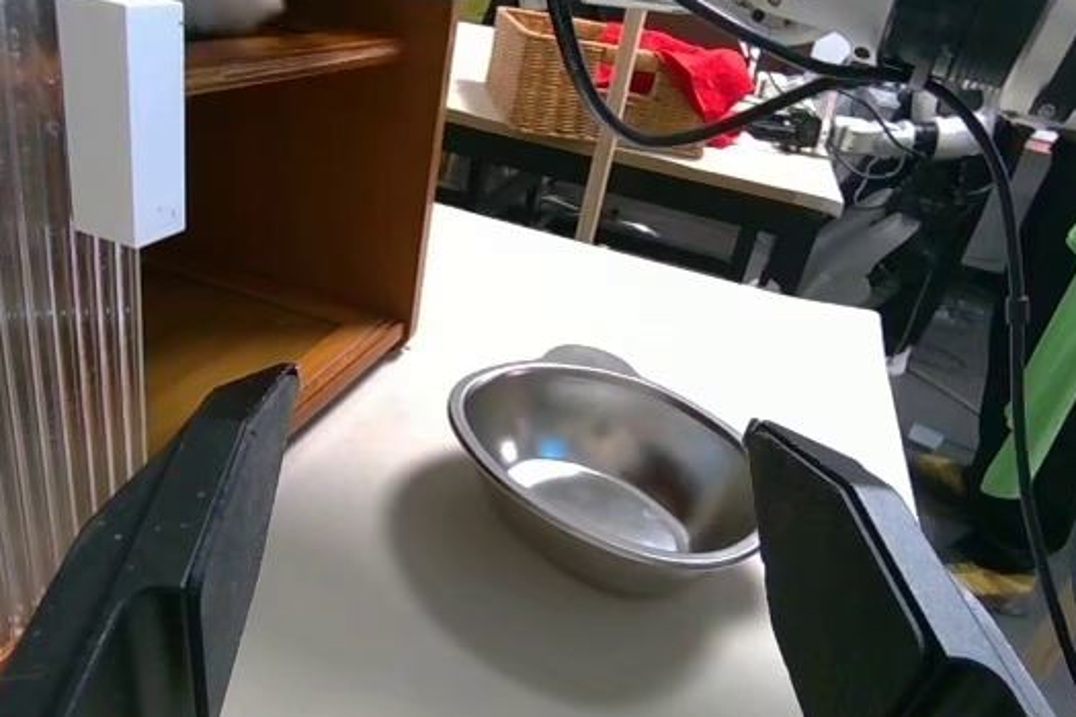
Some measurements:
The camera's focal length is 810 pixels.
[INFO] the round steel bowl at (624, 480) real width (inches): 5.7
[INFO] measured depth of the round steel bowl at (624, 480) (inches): 15.9
